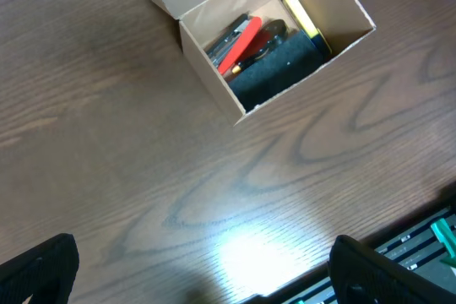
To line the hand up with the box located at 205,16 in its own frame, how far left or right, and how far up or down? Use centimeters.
right by 0.5 cm / up by 7.4 cm
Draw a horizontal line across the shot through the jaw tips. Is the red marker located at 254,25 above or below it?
above
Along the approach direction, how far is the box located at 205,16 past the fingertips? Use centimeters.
~31.7 cm
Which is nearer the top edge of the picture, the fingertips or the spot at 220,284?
the fingertips
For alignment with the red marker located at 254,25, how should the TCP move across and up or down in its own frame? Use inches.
right by 3.0 in / up by 2.5 in
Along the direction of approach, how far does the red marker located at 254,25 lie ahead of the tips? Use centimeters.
~36.5 cm
